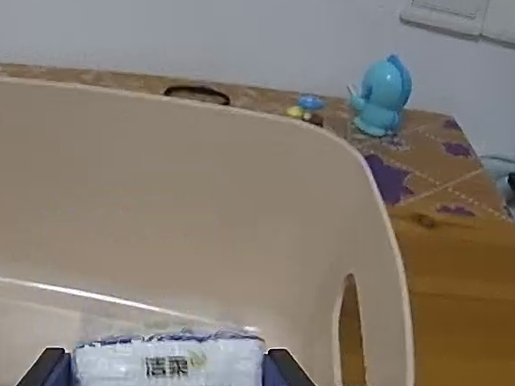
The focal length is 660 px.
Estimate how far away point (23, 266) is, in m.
0.352
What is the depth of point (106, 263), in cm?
34.3
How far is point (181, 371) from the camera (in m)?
0.135
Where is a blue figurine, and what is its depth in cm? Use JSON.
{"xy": [385, 88], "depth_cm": 53.7}
